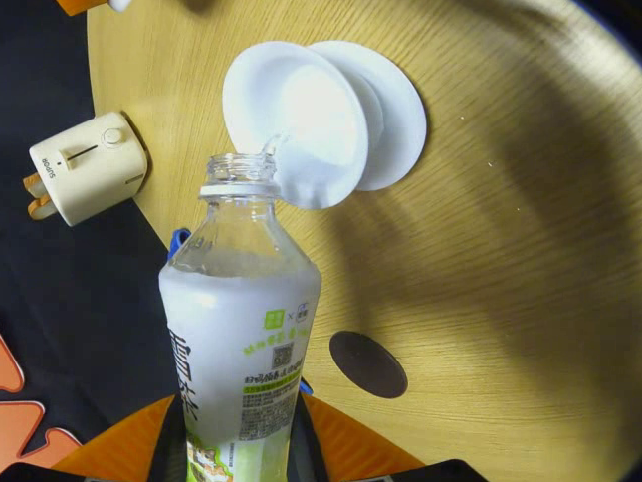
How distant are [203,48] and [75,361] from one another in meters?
0.511

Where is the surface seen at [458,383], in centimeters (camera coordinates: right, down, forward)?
(11.7, 12.0, 21.3)

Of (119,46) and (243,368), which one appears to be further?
(119,46)

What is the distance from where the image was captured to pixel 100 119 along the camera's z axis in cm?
33.7

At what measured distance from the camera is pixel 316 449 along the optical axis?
9.0 centimetres

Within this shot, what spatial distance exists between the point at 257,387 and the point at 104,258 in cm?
49.8

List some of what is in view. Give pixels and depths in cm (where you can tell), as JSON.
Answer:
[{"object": "teacup", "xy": [299, 119]}, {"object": "dark round coaster", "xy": [368, 364]}, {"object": "cream toaster", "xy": [87, 167], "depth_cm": 31.6}, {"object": "water bottle", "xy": [239, 343]}]

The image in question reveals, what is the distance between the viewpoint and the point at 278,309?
0.290 feet

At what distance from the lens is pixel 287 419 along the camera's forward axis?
0.106m

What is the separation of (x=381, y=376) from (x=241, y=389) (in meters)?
0.223

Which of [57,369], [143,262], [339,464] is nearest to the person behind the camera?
[339,464]

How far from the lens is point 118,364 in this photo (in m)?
0.387

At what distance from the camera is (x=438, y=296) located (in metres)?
0.190

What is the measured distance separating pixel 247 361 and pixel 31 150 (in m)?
0.437

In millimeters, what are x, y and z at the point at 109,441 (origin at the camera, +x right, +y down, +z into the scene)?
(-70, 83, 73)

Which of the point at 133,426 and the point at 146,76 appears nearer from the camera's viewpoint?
the point at 133,426

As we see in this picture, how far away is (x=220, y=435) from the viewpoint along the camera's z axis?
0.091 m

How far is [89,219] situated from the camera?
0.453 meters
